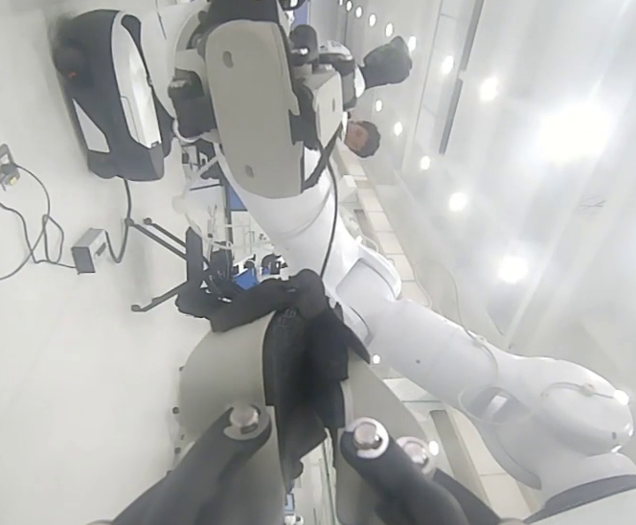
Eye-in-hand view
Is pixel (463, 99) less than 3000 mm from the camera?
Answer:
No
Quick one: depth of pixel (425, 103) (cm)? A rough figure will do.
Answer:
679
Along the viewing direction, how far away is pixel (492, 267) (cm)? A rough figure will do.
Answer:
559
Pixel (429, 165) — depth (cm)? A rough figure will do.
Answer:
672
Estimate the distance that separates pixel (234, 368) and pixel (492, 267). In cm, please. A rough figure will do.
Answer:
594
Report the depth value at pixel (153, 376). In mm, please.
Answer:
2941
